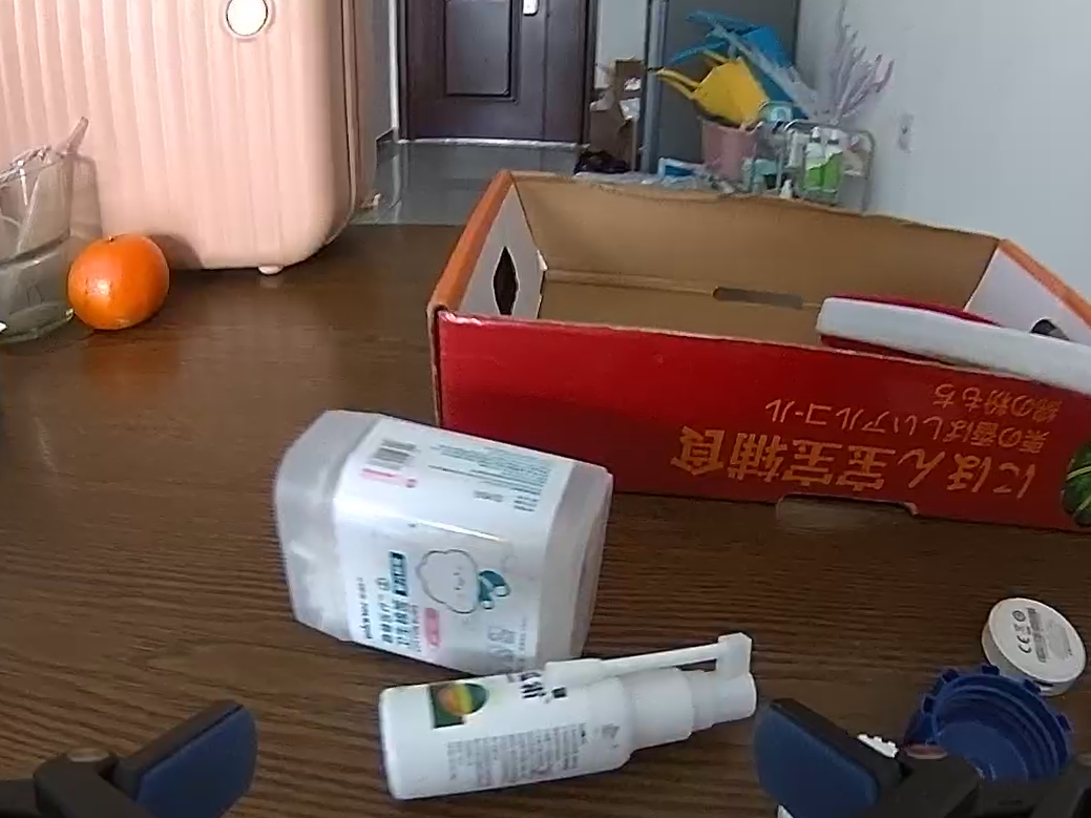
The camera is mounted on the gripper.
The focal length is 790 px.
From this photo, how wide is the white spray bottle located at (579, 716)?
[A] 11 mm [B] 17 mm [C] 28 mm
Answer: C
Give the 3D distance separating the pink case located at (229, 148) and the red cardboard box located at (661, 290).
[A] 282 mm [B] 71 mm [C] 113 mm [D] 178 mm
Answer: A
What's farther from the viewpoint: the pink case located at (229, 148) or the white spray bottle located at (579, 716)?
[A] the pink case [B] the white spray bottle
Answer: A
